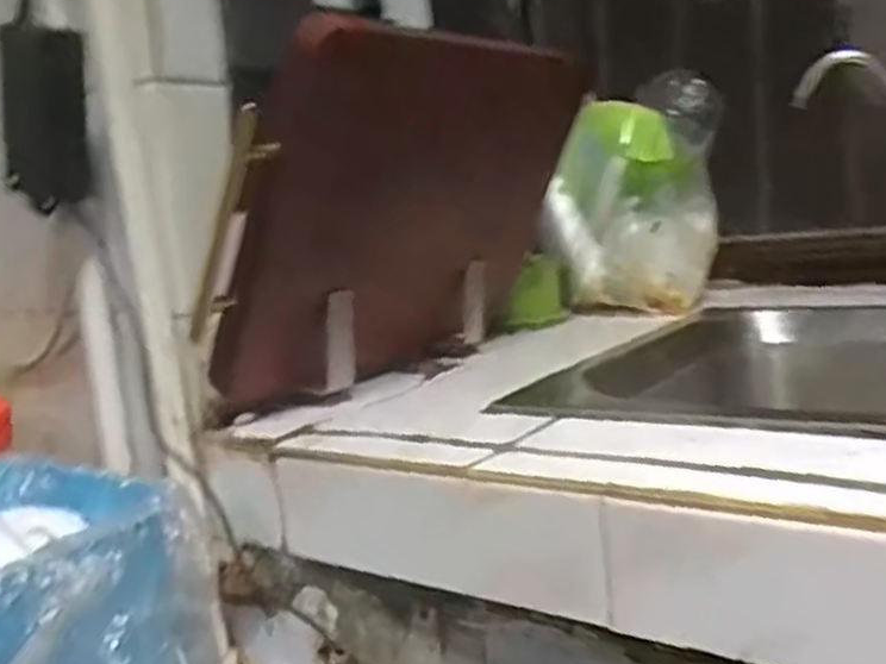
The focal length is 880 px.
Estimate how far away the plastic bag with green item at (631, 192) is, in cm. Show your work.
Endpoints: (669, 70), (669, 313)
Physical size ≈ 24.5 cm
Size in the image = 313 − 70 = 243 px
Distance from the camera = focal length × physical size / size in the image = 880 × 24.5 / 243 = 88.7 cm
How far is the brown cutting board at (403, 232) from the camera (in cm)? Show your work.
Endpoints: (315, 11), (237, 414)
Physical size ≈ 29.3 cm
Size in the image = √((315 − 237)² + (414 − 11)²) = 410 px
Distance from the camera = focal length × physical size / size in the image = 880 × 29.3 / 410 = 62.9 cm
